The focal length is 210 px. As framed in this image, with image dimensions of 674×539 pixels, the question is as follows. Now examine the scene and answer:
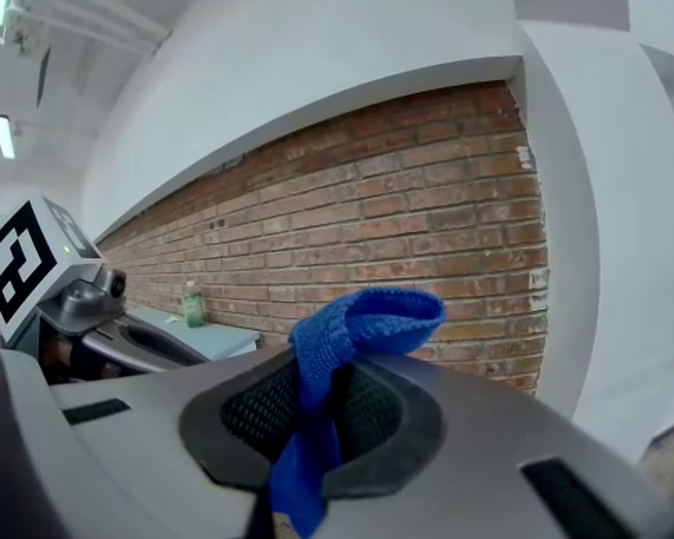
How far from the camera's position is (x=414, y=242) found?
54.3 centimetres

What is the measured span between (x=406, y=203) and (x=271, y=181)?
0.457m

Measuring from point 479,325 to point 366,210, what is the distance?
0.442 metres

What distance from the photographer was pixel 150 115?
0.764 metres

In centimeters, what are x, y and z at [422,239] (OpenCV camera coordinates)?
(22.7, -7.4, 53.4)

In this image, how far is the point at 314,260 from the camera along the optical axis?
0.653 m

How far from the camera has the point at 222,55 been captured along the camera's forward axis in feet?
1.671

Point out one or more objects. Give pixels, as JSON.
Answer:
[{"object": "blue cloth", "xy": [361, 319]}]

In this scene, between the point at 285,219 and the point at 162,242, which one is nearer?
the point at 285,219

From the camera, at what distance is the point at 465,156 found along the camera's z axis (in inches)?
18.04

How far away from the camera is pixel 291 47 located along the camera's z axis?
413 mm

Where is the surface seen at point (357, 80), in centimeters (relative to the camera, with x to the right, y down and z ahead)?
(6.1, -44.9, 38.6)

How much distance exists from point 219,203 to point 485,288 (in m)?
0.984

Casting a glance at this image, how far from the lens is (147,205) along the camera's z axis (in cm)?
94.7

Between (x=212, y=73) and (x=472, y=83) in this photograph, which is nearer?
(x=472, y=83)

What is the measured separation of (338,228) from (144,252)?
4.732 ft

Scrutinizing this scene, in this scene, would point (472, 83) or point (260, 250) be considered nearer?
point (472, 83)

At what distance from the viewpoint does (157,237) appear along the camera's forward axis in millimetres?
1031
